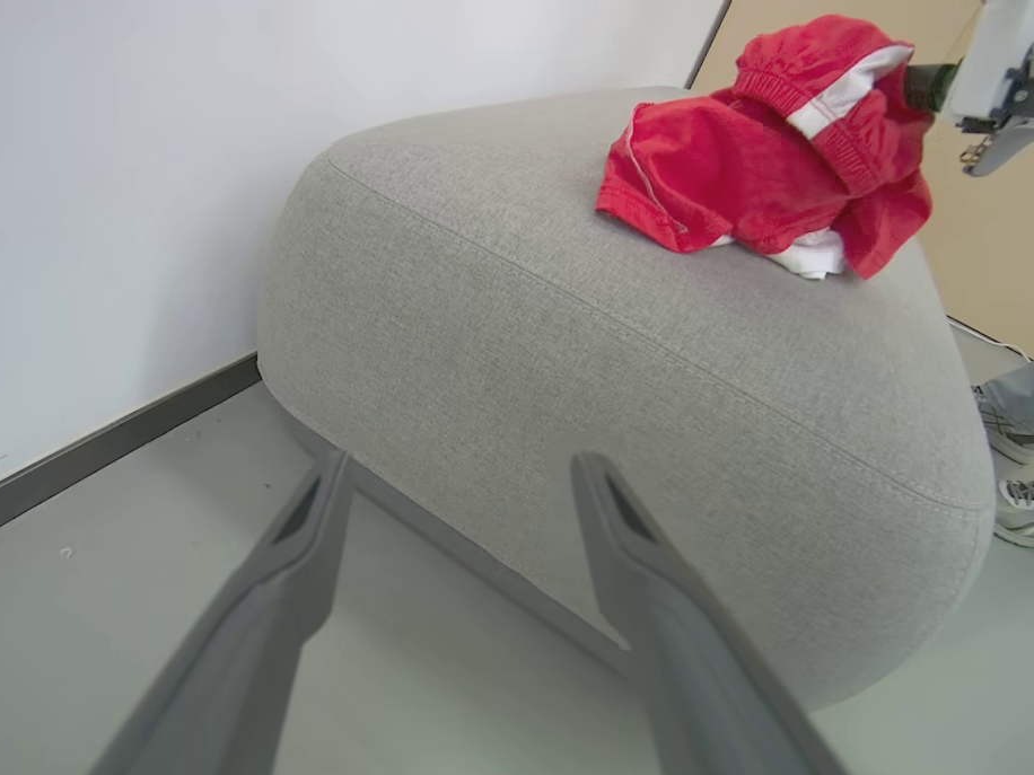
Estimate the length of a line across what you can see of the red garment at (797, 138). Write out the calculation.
True size ≈ 17.9 cm
Endpoints: (632, 116), (920, 156)
Apparent size = √((920 - 632)² + (156 - 116)²) = 291 px
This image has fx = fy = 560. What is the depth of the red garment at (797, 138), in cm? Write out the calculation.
Depth = focal length · true size / apparent size = 560 · 17.9 / 291 = 34.4 cm
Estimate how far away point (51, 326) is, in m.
0.409
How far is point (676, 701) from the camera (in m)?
0.064
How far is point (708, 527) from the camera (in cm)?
33.1
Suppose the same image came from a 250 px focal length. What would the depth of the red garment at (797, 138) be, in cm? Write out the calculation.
Depth = focal length · true size / apparent size = 250 · 17.9 / 291 = 15.4 cm
